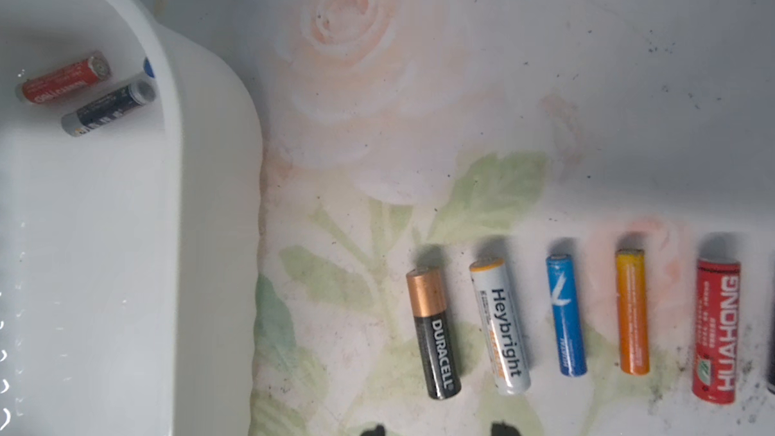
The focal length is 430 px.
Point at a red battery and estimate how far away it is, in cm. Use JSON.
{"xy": [714, 370], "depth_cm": 15.4}
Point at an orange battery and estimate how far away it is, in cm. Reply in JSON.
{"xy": [629, 258], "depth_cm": 15.9}
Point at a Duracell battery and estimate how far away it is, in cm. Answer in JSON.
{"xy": [428, 298], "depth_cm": 16.9}
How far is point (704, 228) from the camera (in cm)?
16.2
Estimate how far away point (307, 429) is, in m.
0.196
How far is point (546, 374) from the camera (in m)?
0.176
